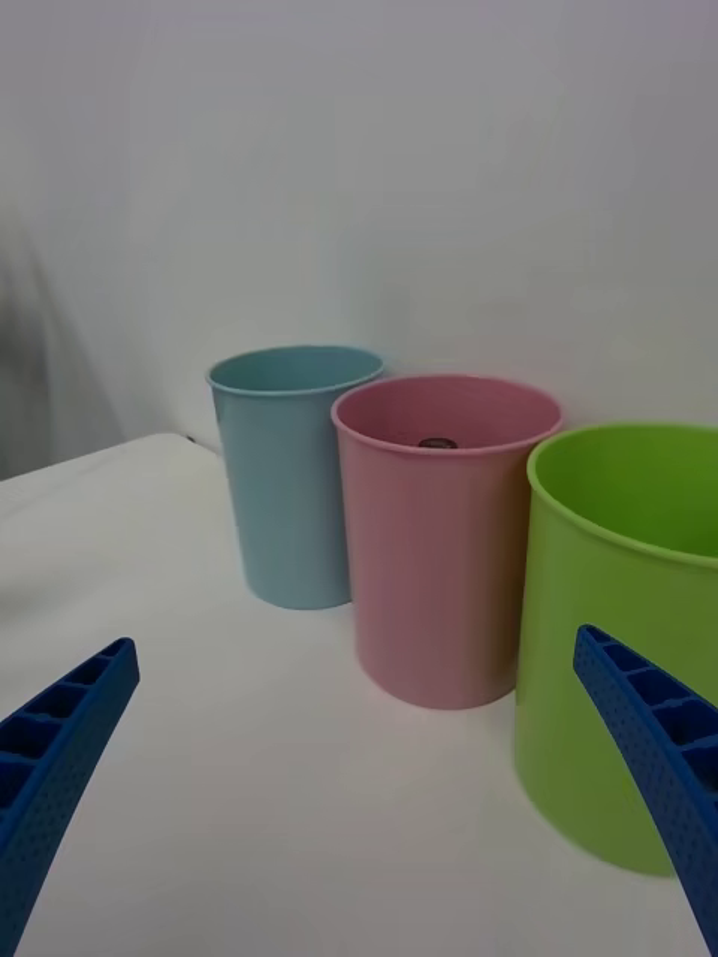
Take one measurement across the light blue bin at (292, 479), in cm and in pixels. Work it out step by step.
Actual size: about 26.5 cm
Opposite edges: (296, 347), (296, 609)
Size in the image = 609 - 347 = 262 px
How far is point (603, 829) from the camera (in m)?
0.337
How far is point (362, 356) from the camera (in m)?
0.583
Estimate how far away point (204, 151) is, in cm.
68.0
